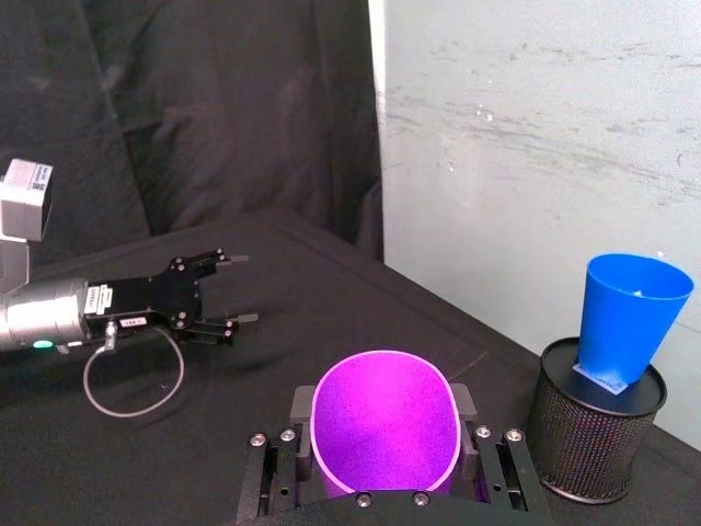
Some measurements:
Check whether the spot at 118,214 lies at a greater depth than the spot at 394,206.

No

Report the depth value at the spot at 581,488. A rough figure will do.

13 inches

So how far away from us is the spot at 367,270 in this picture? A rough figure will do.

26 inches

